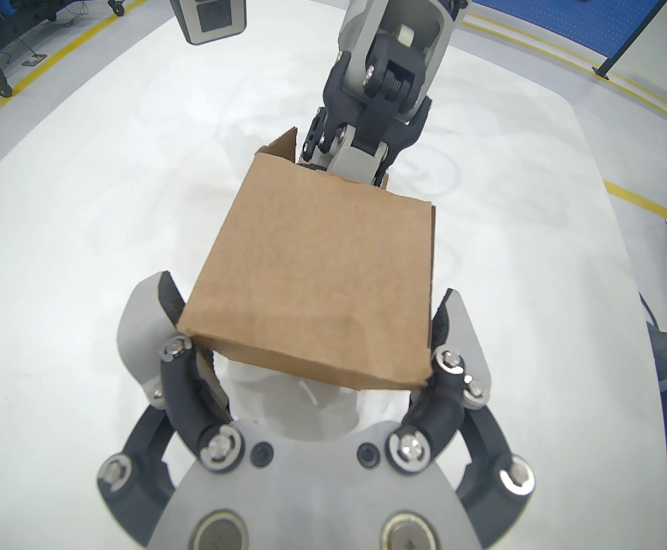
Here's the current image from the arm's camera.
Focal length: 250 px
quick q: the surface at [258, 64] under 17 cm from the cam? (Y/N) N
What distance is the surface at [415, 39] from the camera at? It's about 10.5 cm away.
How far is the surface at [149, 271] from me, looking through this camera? Estimated at 15.9 cm.
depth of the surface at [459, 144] It's 26.4 cm away.
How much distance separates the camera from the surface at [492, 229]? 21.8 cm.
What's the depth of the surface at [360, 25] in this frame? 10.2 cm, roughly.
